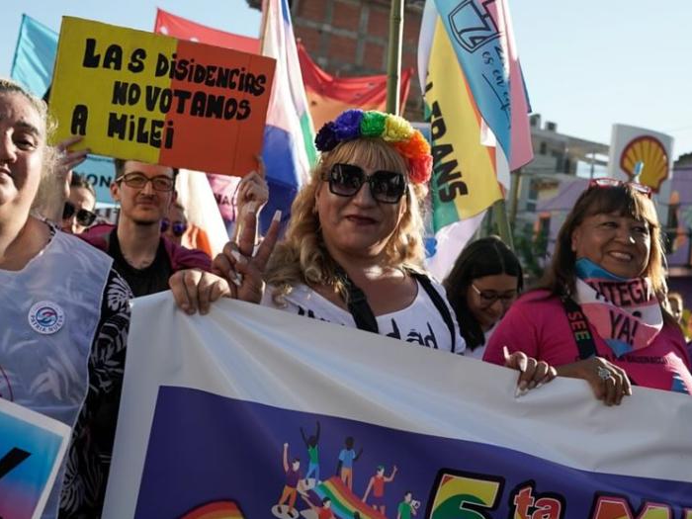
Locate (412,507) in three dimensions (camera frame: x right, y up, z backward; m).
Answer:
(0.18, -0.66, -2.54)

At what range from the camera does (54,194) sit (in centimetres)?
299

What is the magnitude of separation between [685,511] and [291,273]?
1.33 m

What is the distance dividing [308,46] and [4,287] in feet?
108

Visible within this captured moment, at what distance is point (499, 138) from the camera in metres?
5.66

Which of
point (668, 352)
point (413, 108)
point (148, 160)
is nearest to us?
point (668, 352)

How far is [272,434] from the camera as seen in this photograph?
2.52 metres

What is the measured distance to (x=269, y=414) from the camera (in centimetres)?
255

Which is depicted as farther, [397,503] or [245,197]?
[245,197]

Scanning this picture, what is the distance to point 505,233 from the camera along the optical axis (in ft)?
19.1

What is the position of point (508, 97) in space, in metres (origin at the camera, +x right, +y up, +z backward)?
(0.99, 0.99, -5.82)

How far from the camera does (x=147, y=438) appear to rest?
2.46 metres

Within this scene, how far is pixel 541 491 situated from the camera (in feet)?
8.61

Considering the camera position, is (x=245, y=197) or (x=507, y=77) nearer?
(x=245, y=197)

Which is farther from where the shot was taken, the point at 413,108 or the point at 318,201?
the point at 413,108

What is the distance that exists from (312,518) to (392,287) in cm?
71

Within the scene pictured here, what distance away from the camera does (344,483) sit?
2516 mm

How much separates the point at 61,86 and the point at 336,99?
8.65 m

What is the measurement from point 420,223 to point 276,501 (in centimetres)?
101

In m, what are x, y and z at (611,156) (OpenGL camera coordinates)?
(12.57, 4.87, -45.06)

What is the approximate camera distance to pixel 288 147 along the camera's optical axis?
18.1ft

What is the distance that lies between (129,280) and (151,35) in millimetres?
1117

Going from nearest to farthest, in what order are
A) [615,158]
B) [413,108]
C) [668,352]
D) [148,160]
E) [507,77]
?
1. [668,352]
2. [148,160]
3. [507,77]
4. [413,108]
5. [615,158]
